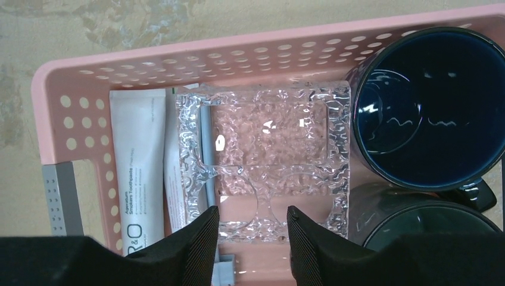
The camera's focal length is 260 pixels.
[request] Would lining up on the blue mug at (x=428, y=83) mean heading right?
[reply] Yes.
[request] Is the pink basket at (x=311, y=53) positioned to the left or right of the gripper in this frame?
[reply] Right.
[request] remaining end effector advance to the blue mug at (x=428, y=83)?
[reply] About 3.3 inches.
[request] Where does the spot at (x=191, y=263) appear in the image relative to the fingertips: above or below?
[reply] Below.
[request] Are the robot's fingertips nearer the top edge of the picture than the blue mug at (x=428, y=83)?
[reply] No.
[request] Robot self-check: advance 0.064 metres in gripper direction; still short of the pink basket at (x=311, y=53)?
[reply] Yes.
